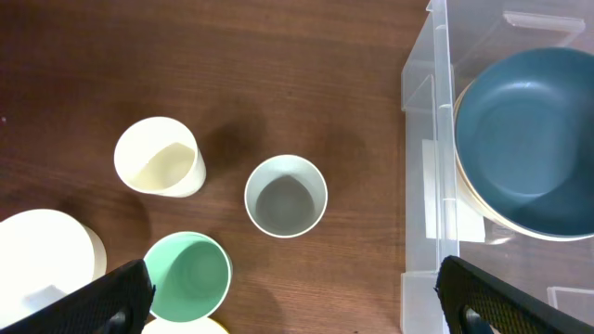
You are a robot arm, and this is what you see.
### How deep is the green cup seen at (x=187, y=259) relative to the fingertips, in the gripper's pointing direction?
That'd be 18.1 centimetres.

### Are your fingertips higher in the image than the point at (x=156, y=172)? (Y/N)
N.

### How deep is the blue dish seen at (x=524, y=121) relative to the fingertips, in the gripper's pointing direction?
That'd be 28.1 centimetres.

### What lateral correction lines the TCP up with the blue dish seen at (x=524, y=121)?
Maybe 27.6 centimetres to the right.

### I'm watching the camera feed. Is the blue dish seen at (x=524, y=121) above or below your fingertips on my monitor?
The blue dish seen at (x=524, y=121) appears above the fingertips in the frame.

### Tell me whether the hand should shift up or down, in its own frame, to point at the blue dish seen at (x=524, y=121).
In the end effector's frame, pointing straight at the blue dish seen at (x=524, y=121) requires the gripper to move down.

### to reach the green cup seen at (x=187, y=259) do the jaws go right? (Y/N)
N

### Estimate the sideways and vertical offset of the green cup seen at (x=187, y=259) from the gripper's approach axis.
It's 12.2 centimetres to the left and 16.4 centimetres down in the gripper's frame.

